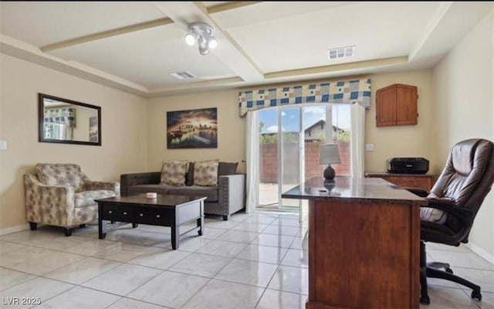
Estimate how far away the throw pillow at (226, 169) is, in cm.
457.8
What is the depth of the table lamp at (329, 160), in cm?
270.3
